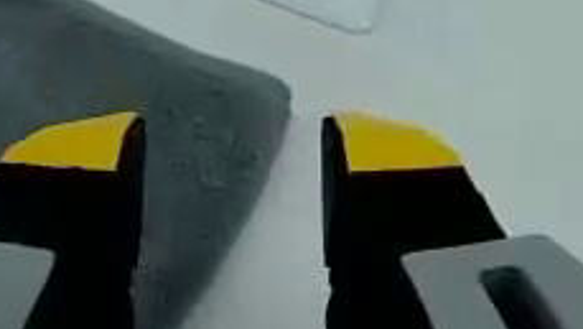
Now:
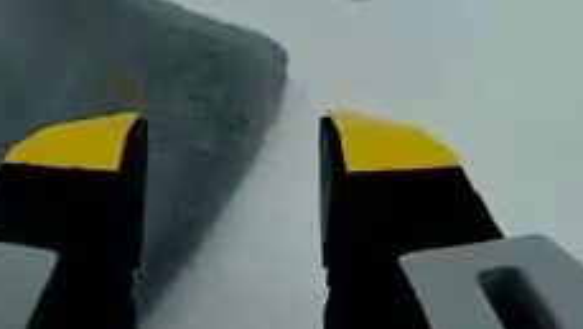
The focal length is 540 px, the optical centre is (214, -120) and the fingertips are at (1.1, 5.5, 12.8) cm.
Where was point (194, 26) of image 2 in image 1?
[201, 66]
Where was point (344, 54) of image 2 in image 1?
[346, 84]
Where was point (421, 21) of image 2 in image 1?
[418, 52]
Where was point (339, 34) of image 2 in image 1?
[340, 66]
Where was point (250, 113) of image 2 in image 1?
[258, 149]
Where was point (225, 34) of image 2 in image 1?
[232, 74]
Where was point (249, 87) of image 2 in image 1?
[256, 125]
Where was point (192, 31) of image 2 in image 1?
[199, 71]
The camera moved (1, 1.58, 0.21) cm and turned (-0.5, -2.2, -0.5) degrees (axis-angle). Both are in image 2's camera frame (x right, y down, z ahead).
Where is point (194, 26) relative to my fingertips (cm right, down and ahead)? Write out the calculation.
In image 1: (201, 66)
Lens distortion: too large to triangulate
Estimated depth ≈ 22.4 cm
Right of the camera ≈ -0.9 cm
Down from the camera ≈ 6.2 cm
From the fingertips = (right, down, depth) - fingertips = (-0.9, 6.2, 22.4) - (1.1, 5.5, 12.8) = (-2.0, 0.7, 9.6) cm
Between the fingers? no
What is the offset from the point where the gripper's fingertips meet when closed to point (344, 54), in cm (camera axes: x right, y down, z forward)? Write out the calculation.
In image 1: (346, 84)
Lens distortion: too large to triangulate
Estimated depth ≈ 21.8 cm
Right of the camera ≈ 5.6 cm
Down from the camera ≈ 7.5 cm
From the fingertips = (right, down, depth) - fingertips = (5.6, 7.5, 21.8) - (1.1, 5.5, 12.8) = (4.5, 2.0, 9.0) cm
Between the fingers? no
